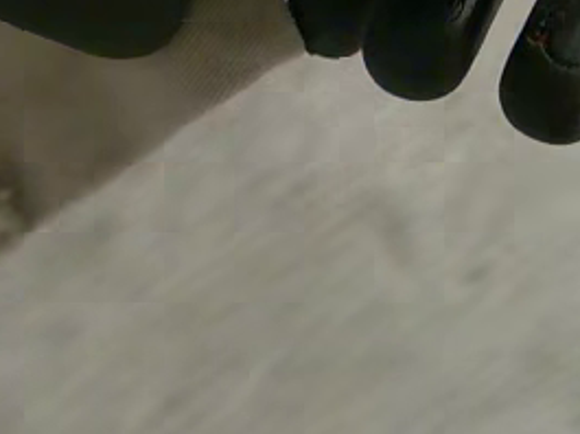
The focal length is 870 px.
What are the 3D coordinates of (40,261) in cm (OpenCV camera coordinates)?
(-15.7, 2.7, 55.1)

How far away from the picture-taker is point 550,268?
603 millimetres

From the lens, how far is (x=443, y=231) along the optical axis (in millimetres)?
593

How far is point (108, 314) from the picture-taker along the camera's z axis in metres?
0.556

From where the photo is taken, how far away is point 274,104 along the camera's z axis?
581mm

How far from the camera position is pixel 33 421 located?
0.545 metres

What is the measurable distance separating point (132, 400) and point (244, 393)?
7.0cm

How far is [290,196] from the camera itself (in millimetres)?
579

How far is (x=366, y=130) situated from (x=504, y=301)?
5.88 inches

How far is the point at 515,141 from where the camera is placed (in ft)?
1.986

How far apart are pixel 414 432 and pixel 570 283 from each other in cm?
14.8

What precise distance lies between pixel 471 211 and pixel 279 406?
0.602ft

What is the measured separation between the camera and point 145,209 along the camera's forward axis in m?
0.563

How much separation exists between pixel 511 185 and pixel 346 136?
121 mm

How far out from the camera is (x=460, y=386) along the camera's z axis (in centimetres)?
58.8

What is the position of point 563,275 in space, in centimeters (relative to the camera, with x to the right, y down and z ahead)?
(19.0, 3.9, 60.4)

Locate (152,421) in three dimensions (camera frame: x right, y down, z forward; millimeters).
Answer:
(-86, 126, 556)

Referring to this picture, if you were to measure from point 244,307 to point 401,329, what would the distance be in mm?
106
